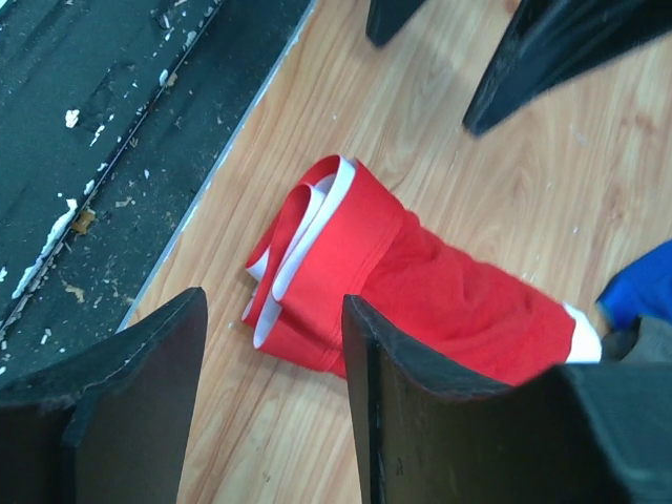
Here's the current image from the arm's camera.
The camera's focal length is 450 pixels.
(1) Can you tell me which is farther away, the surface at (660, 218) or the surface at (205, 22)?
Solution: The surface at (660, 218)
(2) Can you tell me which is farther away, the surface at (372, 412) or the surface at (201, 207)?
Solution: The surface at (201, 207)
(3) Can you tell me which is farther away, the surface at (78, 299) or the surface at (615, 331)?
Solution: The surface at (615, 331)
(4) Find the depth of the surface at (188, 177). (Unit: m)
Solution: 0.213 m
